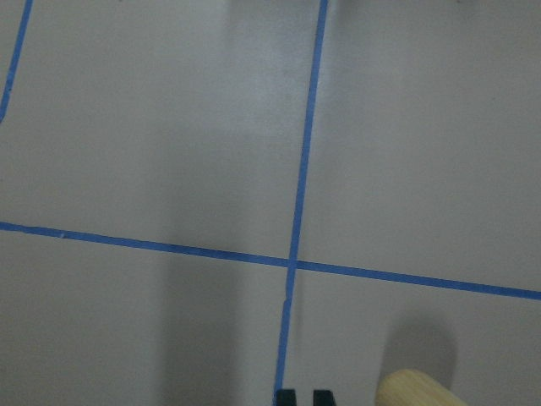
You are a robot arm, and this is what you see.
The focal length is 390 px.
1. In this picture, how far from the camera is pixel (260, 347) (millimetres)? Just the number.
480
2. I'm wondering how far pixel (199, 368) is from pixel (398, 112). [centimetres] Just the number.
42.2
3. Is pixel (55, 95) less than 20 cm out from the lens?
no
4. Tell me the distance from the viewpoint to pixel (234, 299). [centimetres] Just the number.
49.0
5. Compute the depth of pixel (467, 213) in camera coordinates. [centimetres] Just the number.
51.3
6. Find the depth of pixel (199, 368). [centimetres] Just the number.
47.5
